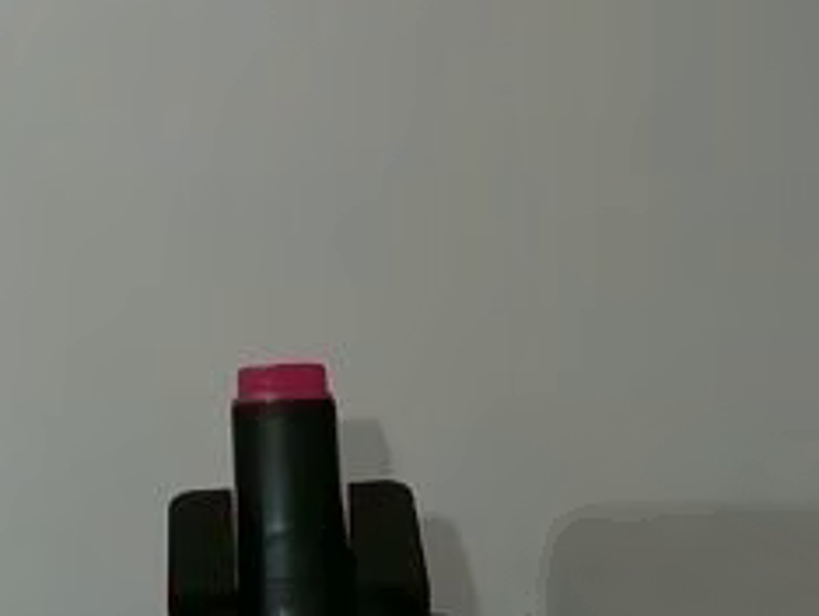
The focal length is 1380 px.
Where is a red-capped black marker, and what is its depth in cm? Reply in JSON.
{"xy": [292, 558], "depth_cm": 15.1}
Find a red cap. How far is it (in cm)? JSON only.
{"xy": [309, 379], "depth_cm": 16.7}
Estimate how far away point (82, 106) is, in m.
0.295
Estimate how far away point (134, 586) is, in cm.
26.1
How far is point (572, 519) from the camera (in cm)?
26.7
